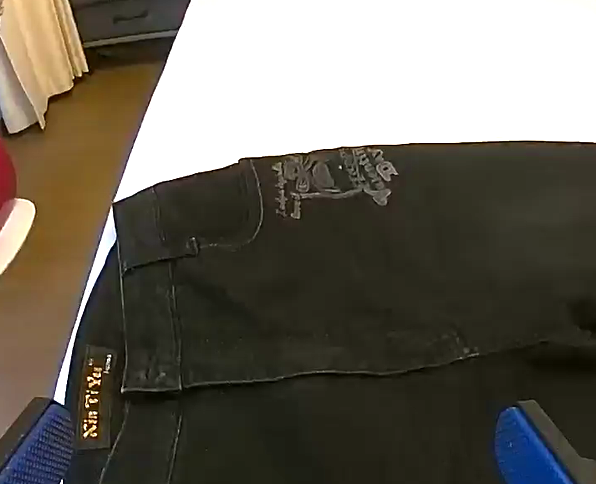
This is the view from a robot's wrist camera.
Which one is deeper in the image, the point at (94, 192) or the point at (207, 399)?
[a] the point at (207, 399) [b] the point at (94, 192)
b
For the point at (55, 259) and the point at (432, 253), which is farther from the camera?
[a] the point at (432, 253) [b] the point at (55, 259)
b
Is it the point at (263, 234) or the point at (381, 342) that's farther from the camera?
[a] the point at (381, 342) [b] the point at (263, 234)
b
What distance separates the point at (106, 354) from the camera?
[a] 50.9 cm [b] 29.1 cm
b
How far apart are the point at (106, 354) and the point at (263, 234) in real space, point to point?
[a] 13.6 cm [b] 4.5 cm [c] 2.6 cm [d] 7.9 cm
a
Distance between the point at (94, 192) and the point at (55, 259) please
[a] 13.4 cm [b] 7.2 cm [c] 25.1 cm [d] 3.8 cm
c
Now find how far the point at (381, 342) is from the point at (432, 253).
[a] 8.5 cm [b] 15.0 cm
a
